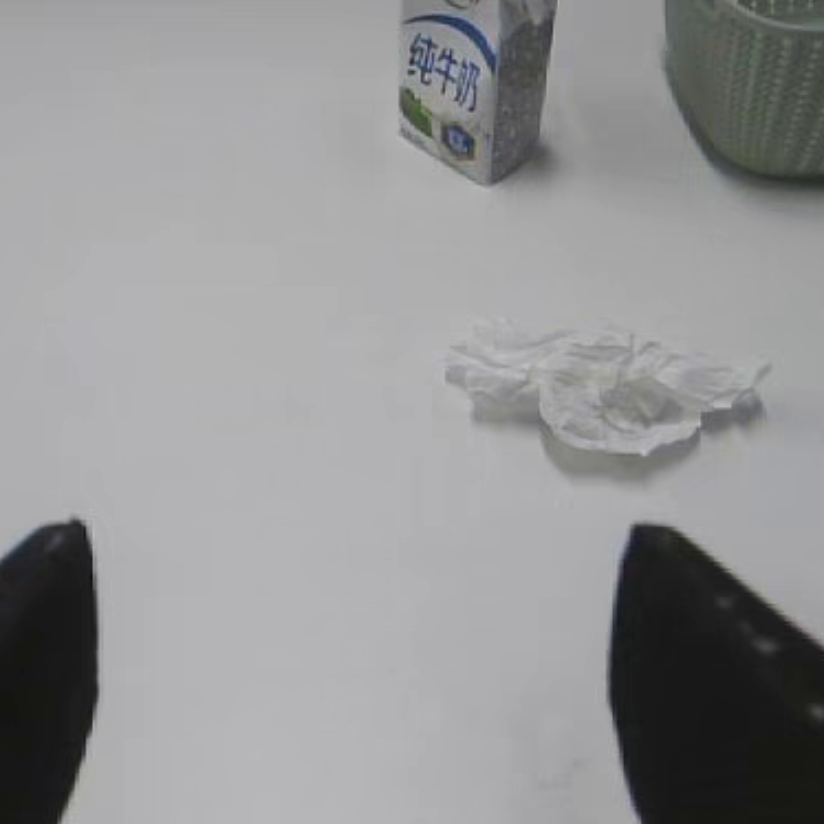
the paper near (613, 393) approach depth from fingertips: 28.5 centimeters
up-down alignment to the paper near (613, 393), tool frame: 10.3 centimeters down
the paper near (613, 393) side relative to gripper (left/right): right
